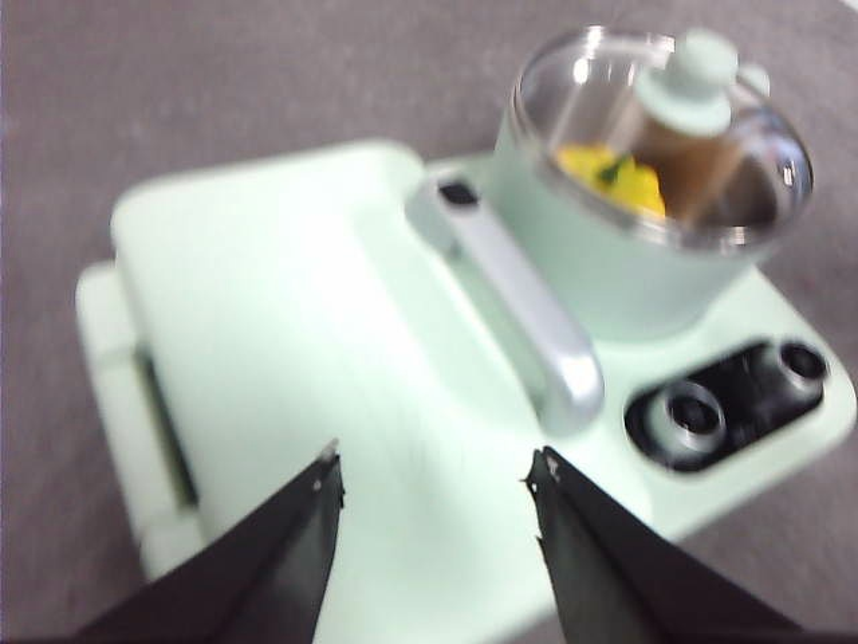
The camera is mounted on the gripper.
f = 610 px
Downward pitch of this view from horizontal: 54°
